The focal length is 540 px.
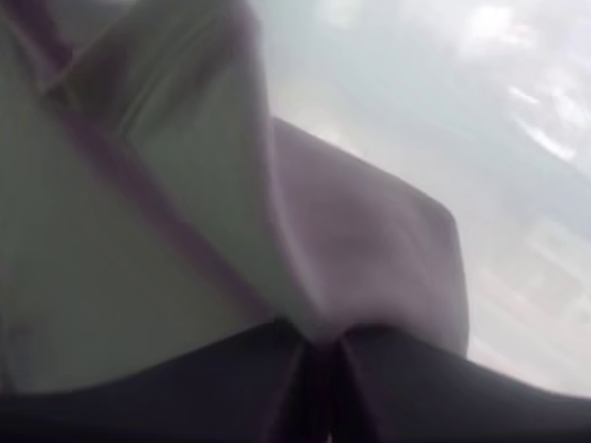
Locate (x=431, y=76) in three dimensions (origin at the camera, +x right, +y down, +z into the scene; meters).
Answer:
(0.176, -0.188, 0.671)

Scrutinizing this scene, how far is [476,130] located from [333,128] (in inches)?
9.02

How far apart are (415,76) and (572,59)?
0.213m

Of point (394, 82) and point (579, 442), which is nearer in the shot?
point (579, 442)

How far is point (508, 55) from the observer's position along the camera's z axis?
59.7 centimetres

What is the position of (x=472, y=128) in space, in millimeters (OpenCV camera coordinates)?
(225, -117, 659)

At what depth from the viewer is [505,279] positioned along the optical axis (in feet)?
2.278

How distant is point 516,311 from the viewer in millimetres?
697

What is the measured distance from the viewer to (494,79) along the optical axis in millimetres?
620

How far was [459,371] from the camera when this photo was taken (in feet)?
0.212

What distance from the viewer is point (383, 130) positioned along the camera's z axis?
74.4 centimetres

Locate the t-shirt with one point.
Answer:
(120, 230)

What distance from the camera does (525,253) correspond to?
26.15 inches

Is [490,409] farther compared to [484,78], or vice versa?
[484,78]

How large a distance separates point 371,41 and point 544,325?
1.504 ft

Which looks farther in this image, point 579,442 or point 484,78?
point 484,78

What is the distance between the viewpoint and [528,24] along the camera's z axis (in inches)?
22.36

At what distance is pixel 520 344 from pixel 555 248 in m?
0.157
